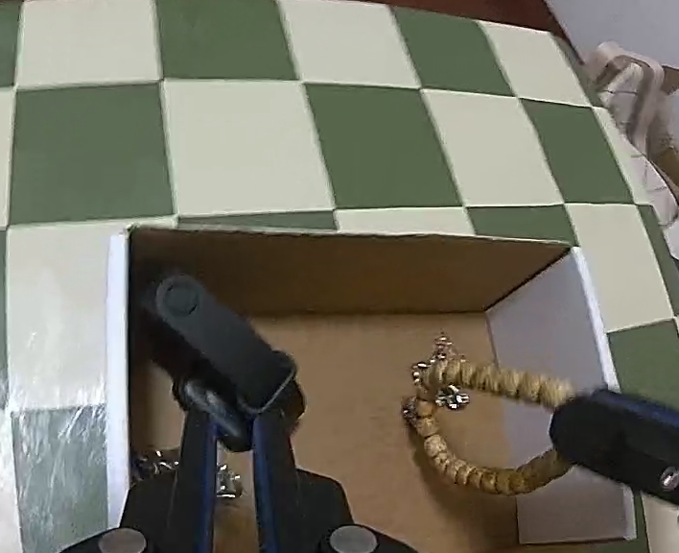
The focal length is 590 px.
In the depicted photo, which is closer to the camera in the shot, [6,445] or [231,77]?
[6,445]

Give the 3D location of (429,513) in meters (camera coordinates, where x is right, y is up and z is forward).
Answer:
(0.041, -0.100, 0.237)

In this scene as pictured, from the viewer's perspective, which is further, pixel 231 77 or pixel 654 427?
pixel 231 77

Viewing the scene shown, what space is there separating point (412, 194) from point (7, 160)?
200mm

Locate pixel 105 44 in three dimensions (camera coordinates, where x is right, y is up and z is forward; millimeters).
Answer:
(-120, 124, 276)

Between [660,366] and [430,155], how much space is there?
19.1 cm

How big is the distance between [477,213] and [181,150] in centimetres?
15.8

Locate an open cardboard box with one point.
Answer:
(129,352)

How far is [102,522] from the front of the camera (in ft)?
0.634

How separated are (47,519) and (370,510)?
128mm

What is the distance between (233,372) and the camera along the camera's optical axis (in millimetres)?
183

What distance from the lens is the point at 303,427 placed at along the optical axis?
0.766ft

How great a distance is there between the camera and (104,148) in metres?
0.253

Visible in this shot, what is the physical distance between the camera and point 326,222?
277 mm

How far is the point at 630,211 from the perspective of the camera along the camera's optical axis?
36.4 cm

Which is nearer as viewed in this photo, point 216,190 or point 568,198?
point 216,190

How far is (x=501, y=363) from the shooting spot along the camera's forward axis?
27.3 centimetres

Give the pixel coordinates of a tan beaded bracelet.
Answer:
(475, 381)

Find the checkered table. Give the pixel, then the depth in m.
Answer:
[225, 103], 0.285 m

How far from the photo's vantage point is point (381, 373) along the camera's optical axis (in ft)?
0.836
